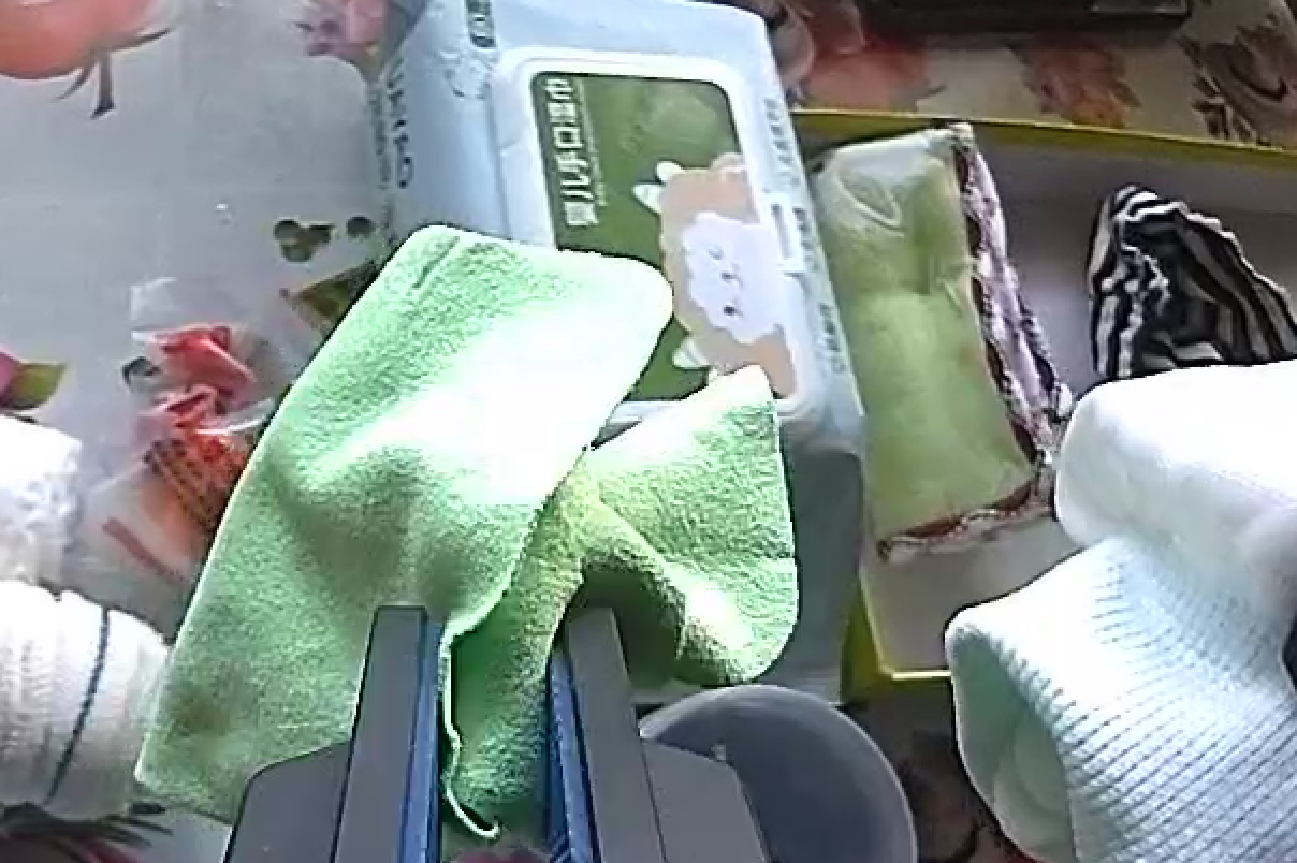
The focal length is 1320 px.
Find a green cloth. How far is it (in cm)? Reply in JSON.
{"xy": [432, 466], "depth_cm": 12.4}
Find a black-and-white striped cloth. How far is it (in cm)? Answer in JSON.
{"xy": [1184, 293], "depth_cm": 35.2}
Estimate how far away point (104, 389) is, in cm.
30.0
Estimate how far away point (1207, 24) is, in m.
0.47
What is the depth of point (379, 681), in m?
0.11
